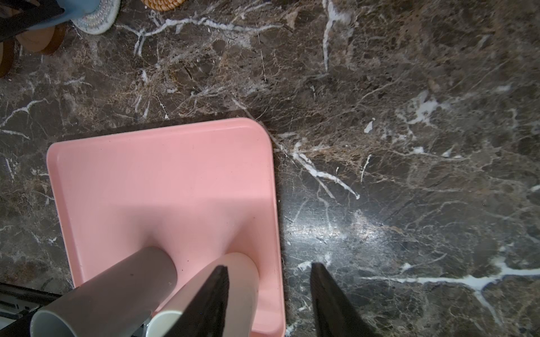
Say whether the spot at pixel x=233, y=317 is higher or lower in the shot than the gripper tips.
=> lower
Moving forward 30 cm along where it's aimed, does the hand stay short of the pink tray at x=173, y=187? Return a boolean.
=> false
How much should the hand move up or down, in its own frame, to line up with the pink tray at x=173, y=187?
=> down by 5.2 cm
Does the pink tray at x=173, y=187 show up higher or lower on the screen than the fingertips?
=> higher
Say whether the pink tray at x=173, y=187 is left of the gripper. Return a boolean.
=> true
